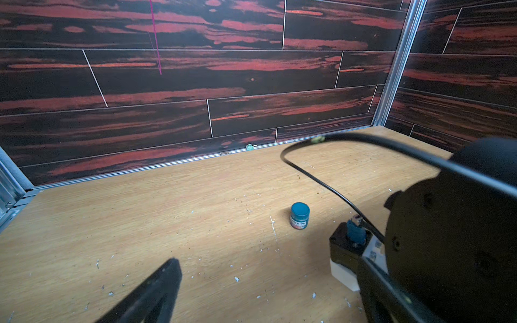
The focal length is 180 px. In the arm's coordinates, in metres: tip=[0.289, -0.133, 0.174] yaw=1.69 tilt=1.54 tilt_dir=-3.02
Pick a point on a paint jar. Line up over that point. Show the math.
Paint jar: pixel (300, 210)
Where the gripper would land: below the image
Error right in the image ≈ 0.063 m
Error up in the image ≈ 0.180 m
Image right, in the arm's axes = (cos(yaw), sin(yaw)) = (cos(1.69), sin(1.69)) = (-0.119, 0.993)
Image up, in the arm's axes = (-sin(yaw), cos(yaw)) = (-0.993, -0.119)
Move = error right × image right + error up × image up = 0.063 × (-0.119, 0.993) + 0.180 × (-0.993, -0.119) = (-0.186, 0.041) m
New position = tip + move = (0.289, -0.133) + (-0.186, 0.041) = (0.103, -0.092) m
Length of the move = √((-0.186)² + 0.041²) = 0.190 m
Lined up before the move (within 0.02 m)? 0.190 ≥ 0.02, so no
